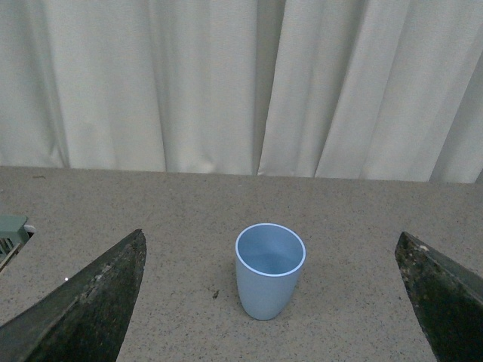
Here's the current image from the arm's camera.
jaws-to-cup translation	Right 29 millimetres; down 196 millimetres; forward 215 millimetres.
